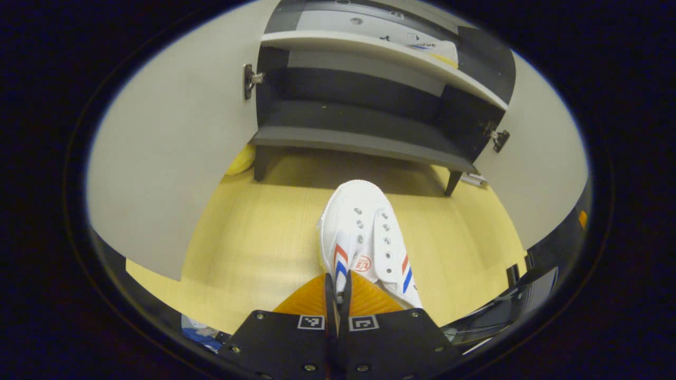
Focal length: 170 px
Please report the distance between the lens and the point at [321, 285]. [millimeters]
102 mm
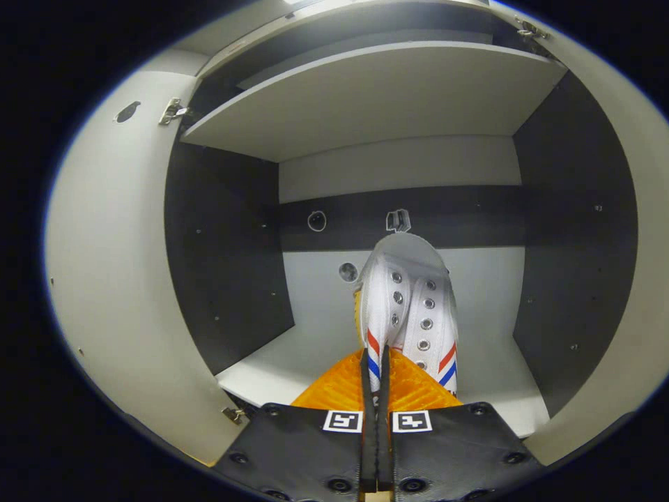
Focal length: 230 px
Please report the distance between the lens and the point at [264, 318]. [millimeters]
429 mm
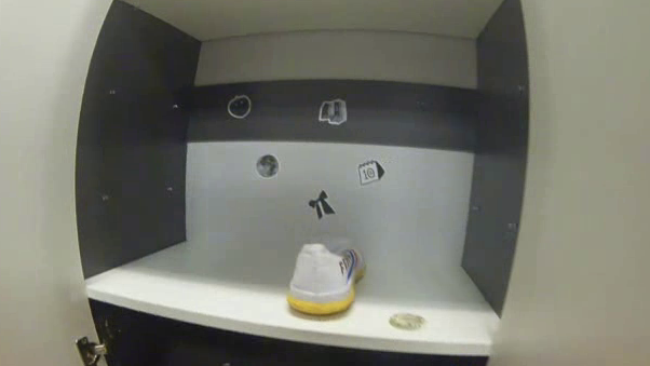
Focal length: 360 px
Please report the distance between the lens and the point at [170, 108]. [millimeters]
534 mm
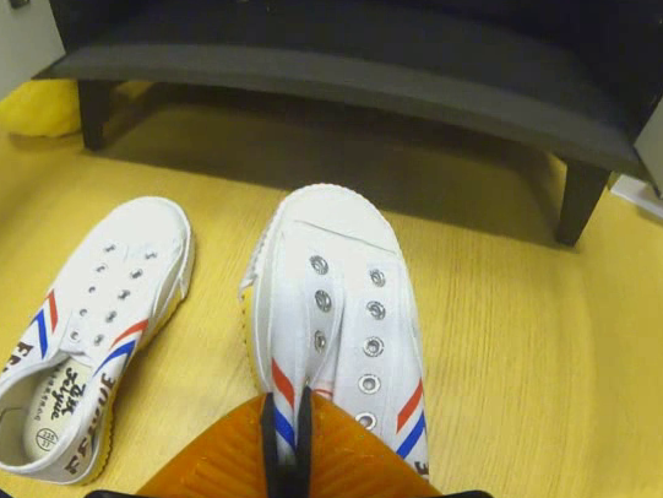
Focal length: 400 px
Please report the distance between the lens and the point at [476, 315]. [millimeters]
248 mm
